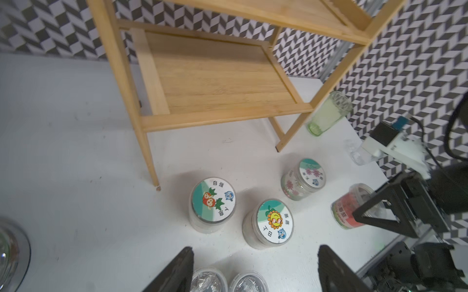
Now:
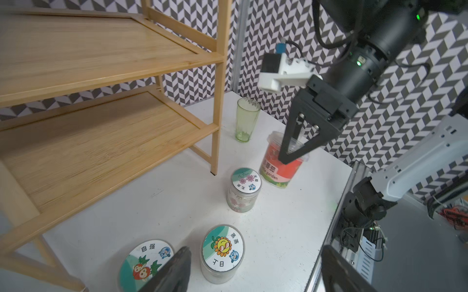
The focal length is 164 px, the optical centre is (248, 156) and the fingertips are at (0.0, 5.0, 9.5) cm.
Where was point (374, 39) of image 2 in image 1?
out of view
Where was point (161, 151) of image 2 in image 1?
[261, 107]
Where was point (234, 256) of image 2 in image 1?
[282, 234]
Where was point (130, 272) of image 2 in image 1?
[201, 195]
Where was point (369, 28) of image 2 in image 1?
out of view
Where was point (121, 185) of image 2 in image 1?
[225, 121]
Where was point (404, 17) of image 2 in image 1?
out of view
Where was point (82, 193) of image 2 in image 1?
[199, 112]
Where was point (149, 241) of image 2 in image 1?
[220, 179]
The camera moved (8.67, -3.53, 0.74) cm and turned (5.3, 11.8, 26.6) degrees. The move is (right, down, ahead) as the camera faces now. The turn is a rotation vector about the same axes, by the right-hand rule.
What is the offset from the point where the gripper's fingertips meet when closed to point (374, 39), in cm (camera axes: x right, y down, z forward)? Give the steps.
Same point in image 1: out of view, so can't triangulate
Estimated depth: about 17.2 cm
Right of the camera: about 13.2 cm
Down from the camera: about -11.6 cm
Offset = (right, down, depth) - fingertips = (13.2, -11.6, 17.2) - (0.0, 5.0, 9.5) = (13.2, -16.6, 7.7) cm
Between the fingers? no
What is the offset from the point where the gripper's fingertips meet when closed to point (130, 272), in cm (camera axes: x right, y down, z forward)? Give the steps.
Same point in image 1: (201, 195)
Lens distortion: small
Corrected for the turn = (201, 195) rotated by (-5.3, -11.8, -26.6) degrees = (190, 242)
Disparity in x = 190 - 130 = 60 px
Pixels from centre = 190 - 248 = -58 px
Depth = (focal length * move right - pixels from centre * move ahead) / disparity = (164 * 8.67 - (-58) * 0.74) / 60 = (1421.88 - (-42.92)) / 60 = 1464.8 / 60 = 24.4 cm
Right of the camera: about -17.8 cm
Down from the camera: about 16.2 cm
Offset = (right, down, depth) - fingertips = (-17.8, 16.2, 24.4) - (0.0, 5.0, 9.5) = (-17.8, 11.2, 14.9) cm
Between the fingers? no
